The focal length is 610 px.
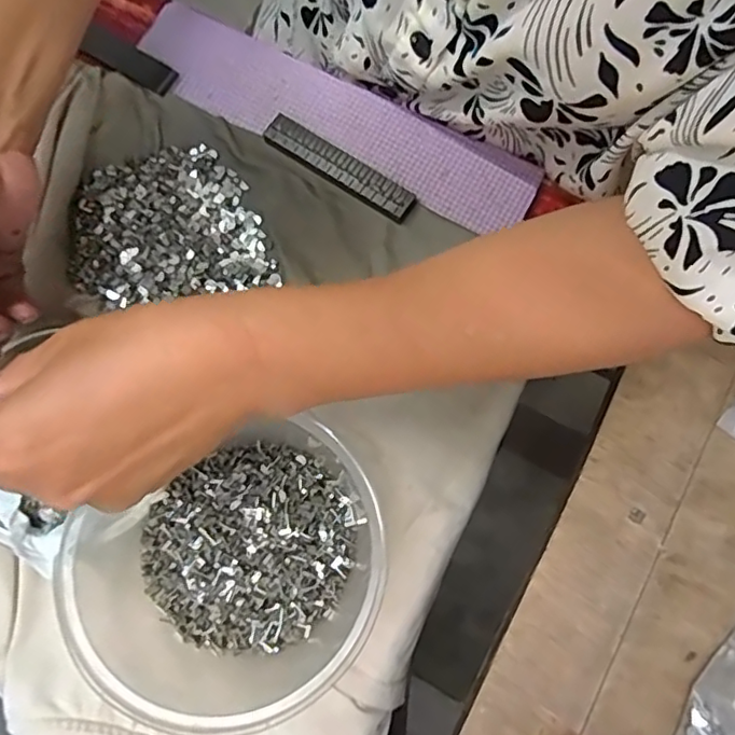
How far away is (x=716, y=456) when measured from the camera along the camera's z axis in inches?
12.02

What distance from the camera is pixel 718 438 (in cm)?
30.6

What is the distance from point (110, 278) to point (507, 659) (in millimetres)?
298

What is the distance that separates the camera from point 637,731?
288 millimetres

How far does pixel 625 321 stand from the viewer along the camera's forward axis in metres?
0.23

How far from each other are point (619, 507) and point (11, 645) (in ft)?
1.08

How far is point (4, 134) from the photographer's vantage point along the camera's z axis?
0.27 m

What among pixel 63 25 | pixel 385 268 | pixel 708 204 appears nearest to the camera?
pixel 708 204

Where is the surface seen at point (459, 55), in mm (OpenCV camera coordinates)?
(43, -144, 274)

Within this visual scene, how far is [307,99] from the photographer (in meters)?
0.38

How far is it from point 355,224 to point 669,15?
0.686ft

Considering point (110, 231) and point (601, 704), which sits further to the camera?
point (110, 231)

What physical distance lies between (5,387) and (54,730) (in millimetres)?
200

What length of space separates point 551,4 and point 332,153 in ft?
0.58

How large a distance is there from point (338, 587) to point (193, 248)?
0.21 meters

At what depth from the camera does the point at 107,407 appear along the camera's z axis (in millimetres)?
205

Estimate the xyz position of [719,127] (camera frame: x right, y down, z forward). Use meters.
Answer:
(0.114, -0.077, 0.185)

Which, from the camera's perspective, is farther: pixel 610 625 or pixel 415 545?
pixel 415 545

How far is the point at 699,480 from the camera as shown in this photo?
0.998ft

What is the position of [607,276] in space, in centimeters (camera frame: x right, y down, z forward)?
(9.4, -3.6, 22.9)

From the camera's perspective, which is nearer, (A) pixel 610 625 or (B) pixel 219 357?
(B) pixel 219 357

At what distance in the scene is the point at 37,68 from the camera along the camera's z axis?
0.28 metres

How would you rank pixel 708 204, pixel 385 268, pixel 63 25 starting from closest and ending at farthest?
pixel 708 204 < pixel 63 25 < pixel 385 268
